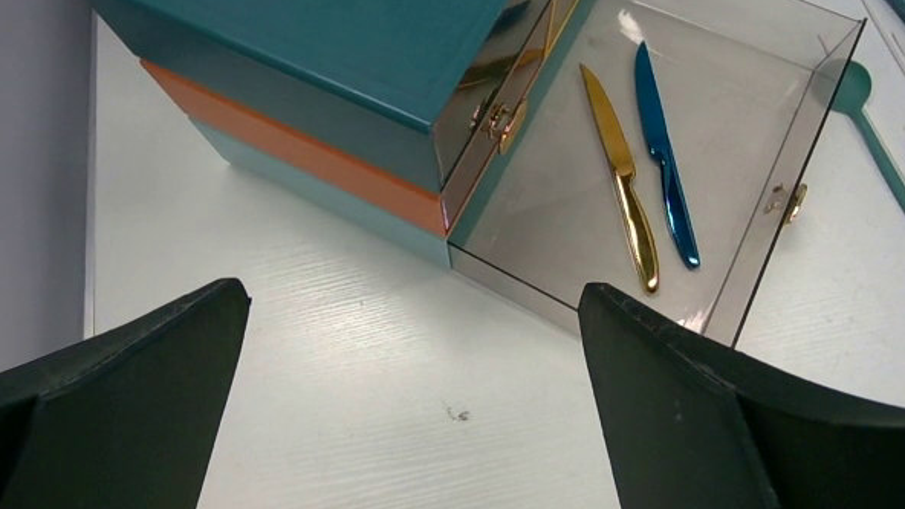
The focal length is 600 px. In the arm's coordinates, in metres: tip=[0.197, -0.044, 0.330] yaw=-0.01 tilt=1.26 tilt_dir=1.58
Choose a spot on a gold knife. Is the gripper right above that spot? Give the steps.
Gold knife: pixel (612, 135)
Spot straight below the gripper: (456, 407)
Offset right in the image: about 0.136 m
Offset up in the image: about 0.222 m
Image right, in the arm's axes = (cos(yaw), sin(yaw)) = (cos(-0.01), sin(-0.01)) = (1.000, -0.010)
Image up, in the arm's axes = (-sin(yaw), cos(yaw)) = (0.010, 1.000)
Move = offset right * image right + offset up * image up = 0.136 * (1.000, -0.010) + 0.222 * (0.010, 1.000) = (0.138, 0.221) m
Goal = tip + move = (0.197, -0.044) + (0.138, 0.221) = (0.335, 0.177) m
Distance to move = sqrt(0.138^2 + 0.221^2) = 0.261 m
Lined up (within 0.02 m)? 0.261 >= 0.02, so no
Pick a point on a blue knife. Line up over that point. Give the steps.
Blue knife: pixel (648, 100)
Spot straight below the gripper: (456, 407)
Offset right in the image: about 0.171 m
Offset up in the image: about 0.257 m
Image right, in the arm's axes = (cos(yaw), sin(yaw)) = (cos(-0.01), sin(-0.01)) = (1.000, -0.010)
Image up, in the arm's axes = (-sin(yaw), cos(yaw)) = (0.010, 1.000)
Move = offset right * image right + offset up * image up = 0.171 * (1.000, -0.010) + 0.257 * (0.010, 1.000) = (0.174, 0.255) m
Goal = tip + move = (0.197, -0.044) + (0.174, 0.255) = (0.371, 0.211) m
Distance to move = sqrt(0.174^2 + 0.255^2) = 0.309 m
Lined up before moving (within 0.02 m)? 0.309 >= 0.02, so no
